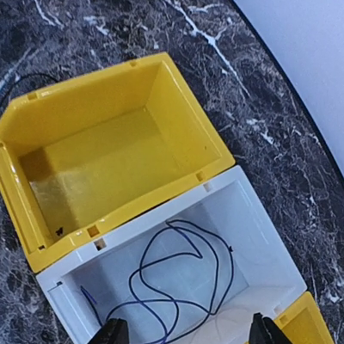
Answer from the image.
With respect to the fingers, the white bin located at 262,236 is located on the right.
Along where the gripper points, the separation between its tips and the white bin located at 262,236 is 129 millimetres.
